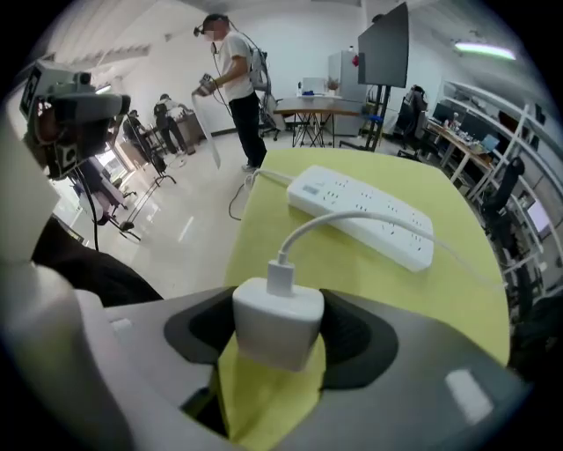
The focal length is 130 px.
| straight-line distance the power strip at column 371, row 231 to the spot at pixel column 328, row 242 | 6 cm |
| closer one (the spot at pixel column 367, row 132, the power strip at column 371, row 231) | the power strip at column 371, row 231 |
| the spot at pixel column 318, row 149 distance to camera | 32 cm |
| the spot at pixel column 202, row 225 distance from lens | 121 cm |
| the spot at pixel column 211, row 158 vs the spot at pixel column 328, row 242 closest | the spot at pixel column 328, row 242 |
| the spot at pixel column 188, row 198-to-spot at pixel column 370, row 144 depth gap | 45 cm |
